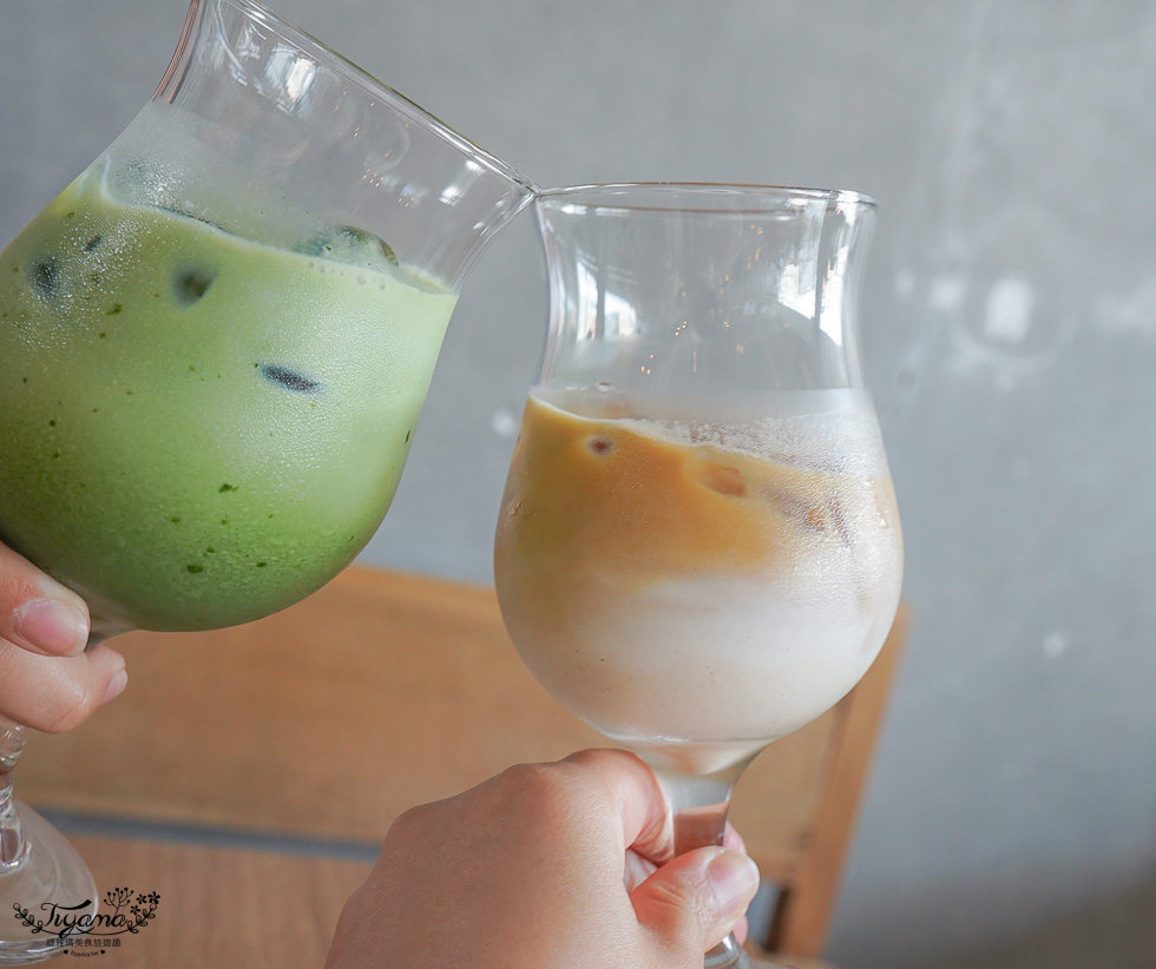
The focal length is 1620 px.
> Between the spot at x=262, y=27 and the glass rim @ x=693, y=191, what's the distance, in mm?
It comes to 97 millimeters.
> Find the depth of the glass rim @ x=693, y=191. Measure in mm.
Depth: 346 millimeters.
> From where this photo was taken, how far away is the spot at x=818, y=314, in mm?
Maybe 359 millimeters.
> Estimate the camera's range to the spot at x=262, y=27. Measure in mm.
It's 340 millimeters away.
